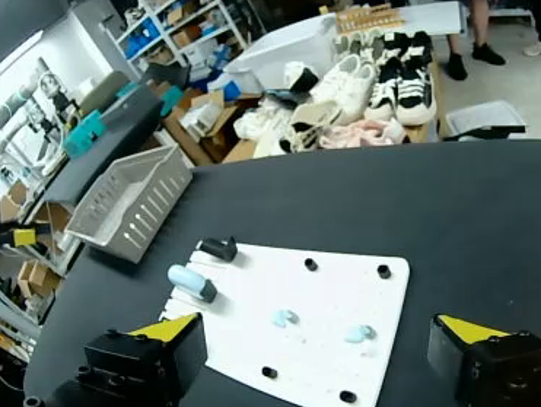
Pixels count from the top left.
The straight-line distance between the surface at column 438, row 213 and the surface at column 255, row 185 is 28.6 cm.
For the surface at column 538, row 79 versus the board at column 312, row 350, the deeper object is the surface at column 538, row 79.
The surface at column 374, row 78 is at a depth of 92.1 cm.
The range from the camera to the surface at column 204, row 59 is 343.1 cm.
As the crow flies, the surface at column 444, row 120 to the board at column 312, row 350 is 122.9 cm.
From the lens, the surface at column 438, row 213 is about 29.0 cm away.
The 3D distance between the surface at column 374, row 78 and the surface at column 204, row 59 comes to 307.9 cm.
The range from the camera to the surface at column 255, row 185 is 49.1 cm.
